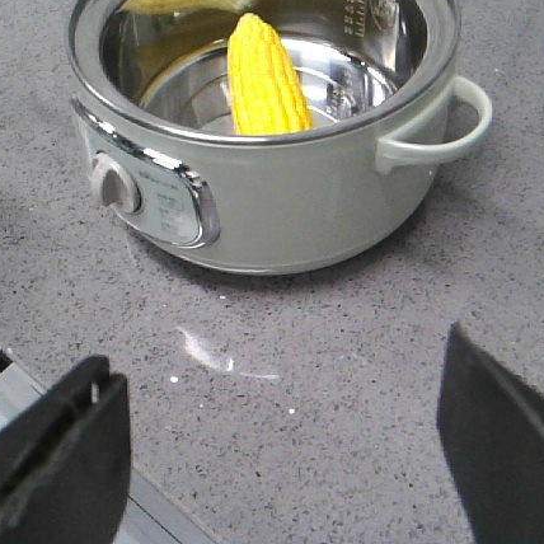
A curtain drawn sideways across the camera's view hides the corn at (270,106) sooner than the knob at (115,188). Was it drawn from the right or left?
a) right
b) left
a) right
Would panning the wrist camera slightly left bring the pot at (364,15) nearer the image centre?
a) yes
b) no
b) no
If a reach ended at the knob at (115,188) instead of the corn at (270,106), which way must the arm go to fix it, left or right?
a) left
b) right
b) right
Were the photo printed and hung upside down on a wall, which of the knob at (115,188) or the corn at (270,106) would be seen nearer the floor?
a) the corn
b) the knob
a) the corn
Of the two sideways gaps around the pot at (364,15), is the gap to the left border the smaller one?
a) yes
b) no
b) no
In a coordinate system for this image where y increases upward, would the corn at (270,106) get a lower y value than the knob at (115,188)?
a) yes
b) no
b) no
